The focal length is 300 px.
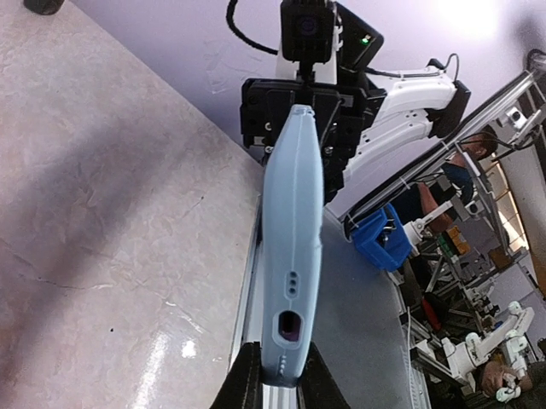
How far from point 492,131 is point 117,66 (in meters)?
0.88

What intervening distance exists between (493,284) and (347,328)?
11.202 ft

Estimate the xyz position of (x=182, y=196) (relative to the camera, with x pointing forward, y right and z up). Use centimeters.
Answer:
(39.8, -12.4, 1.2)

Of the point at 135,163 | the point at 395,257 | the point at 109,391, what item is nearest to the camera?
the point at 109,391

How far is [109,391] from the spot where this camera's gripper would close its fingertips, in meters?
0.18

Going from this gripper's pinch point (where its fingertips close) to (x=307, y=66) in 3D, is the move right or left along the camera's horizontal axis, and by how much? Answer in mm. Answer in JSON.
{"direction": "right", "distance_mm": 24}

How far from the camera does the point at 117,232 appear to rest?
0.28m

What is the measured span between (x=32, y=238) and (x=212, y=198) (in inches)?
10.80

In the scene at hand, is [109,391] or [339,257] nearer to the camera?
[109,391]

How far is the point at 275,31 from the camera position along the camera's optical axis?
570mm

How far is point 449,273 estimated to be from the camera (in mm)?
3422

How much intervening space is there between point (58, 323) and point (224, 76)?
59.7 cm

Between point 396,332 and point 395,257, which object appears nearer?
point 396,332

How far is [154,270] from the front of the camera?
290 millimetres

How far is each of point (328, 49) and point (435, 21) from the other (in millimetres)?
564

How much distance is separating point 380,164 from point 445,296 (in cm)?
327.1

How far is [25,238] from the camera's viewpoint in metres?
0.20

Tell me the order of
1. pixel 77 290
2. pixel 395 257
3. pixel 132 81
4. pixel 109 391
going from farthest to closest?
pixel 395 257
pixel 132 81
pixel 77 290
pixel 109 391

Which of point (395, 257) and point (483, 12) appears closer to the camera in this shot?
point (483, 12)

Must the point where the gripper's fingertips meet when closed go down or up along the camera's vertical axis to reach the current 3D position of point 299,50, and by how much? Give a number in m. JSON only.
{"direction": "up", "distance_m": 0.156}

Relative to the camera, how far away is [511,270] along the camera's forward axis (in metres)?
2.75

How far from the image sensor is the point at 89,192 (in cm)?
27.9

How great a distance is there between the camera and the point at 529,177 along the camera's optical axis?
3.48 metres

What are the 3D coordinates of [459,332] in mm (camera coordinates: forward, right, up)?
(2714, 2069, -1425)

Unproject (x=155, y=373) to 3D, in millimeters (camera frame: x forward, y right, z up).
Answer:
(218, -102, -145)

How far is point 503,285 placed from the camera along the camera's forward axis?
2.77 metres

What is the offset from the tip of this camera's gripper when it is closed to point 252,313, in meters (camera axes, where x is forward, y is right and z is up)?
(0.263, -0.027, -0.084)
